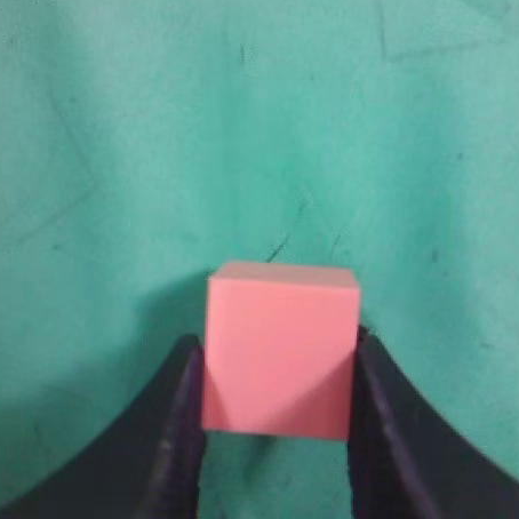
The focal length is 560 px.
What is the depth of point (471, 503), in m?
0.064
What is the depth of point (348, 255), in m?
0.149
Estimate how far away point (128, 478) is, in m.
0.069
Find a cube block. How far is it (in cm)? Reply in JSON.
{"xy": [280, 319], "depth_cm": 11.3}
